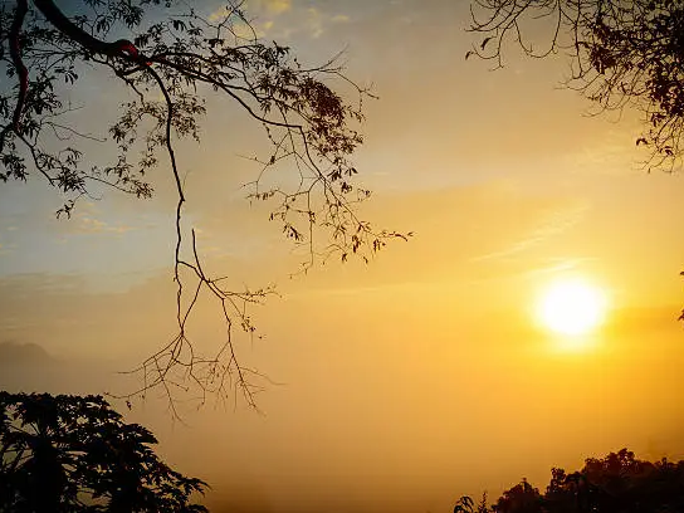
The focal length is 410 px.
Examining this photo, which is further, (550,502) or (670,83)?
(550,502)

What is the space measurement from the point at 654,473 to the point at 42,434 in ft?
26.5

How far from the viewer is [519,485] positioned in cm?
820

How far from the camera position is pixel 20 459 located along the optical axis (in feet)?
10.0

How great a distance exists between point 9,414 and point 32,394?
1.38ft

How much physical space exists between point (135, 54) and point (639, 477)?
891cm

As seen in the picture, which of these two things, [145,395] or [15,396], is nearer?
[15,396]

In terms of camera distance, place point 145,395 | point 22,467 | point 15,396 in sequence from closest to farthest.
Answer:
point 22,467 < point 15,396 < point 145,395

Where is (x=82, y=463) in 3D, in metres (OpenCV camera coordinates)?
(-2.14, 1.71, 3.35)

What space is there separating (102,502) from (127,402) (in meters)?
0.98

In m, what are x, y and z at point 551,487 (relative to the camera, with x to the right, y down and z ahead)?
(3.56, 3.92, 6.94)

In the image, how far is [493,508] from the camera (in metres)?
8.39

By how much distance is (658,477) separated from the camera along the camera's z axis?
6.21 meters

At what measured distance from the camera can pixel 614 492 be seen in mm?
6078

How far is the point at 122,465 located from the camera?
11.3 ft

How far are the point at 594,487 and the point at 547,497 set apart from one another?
818 millimetres

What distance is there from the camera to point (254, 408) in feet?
13.9

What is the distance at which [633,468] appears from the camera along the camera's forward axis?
734cm

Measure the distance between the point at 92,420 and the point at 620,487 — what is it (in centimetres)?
729

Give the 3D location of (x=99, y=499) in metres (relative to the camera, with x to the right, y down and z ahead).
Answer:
(-2.12, 2.13, 3.56)

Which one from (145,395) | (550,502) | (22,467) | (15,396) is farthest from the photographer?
(550,502)

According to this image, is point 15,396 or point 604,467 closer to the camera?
point 15,396

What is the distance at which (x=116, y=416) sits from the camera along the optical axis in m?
3.99
